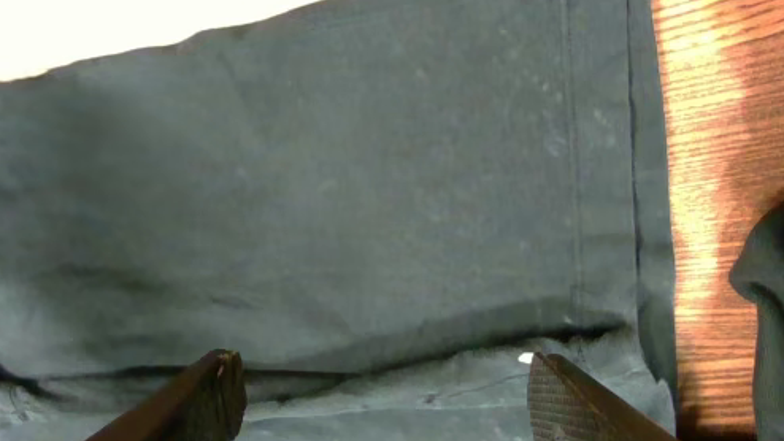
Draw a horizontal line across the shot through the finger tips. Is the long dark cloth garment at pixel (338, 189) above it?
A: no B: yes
B
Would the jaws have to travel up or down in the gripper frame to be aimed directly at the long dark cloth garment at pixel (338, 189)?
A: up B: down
B
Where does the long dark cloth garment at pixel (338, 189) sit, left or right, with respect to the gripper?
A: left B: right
A
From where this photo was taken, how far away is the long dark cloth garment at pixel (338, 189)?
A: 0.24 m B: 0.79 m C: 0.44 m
A
